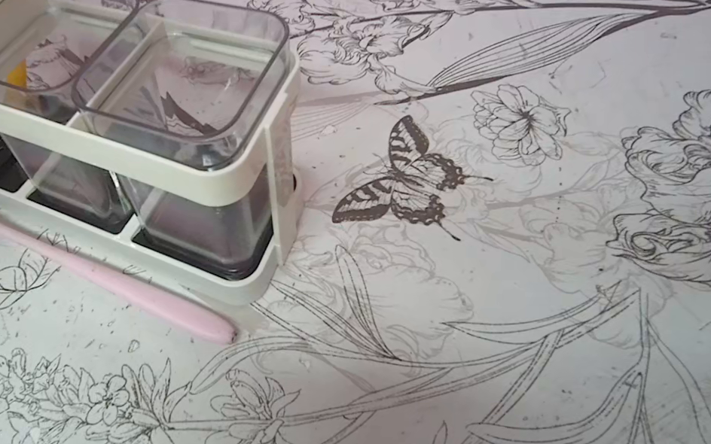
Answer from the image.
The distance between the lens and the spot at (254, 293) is 25.9 cm.
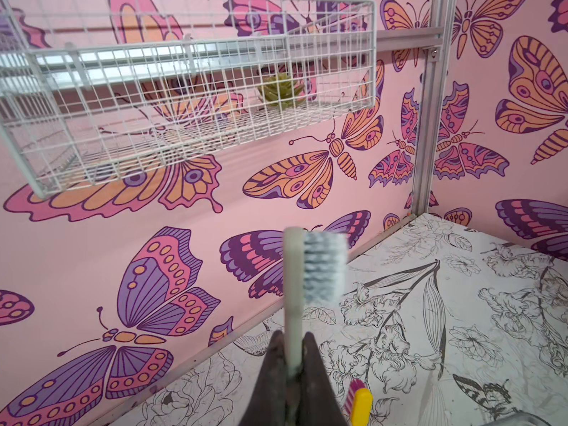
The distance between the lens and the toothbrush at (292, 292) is 7.2 cm.
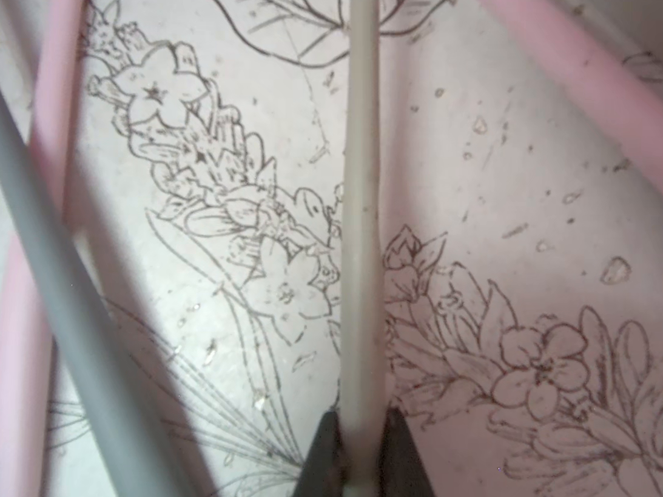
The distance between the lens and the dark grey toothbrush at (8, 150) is 9.8 cm.
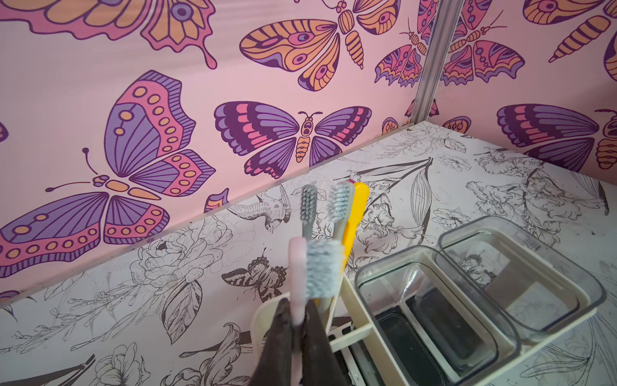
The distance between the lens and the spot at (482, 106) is 52.7 cm.
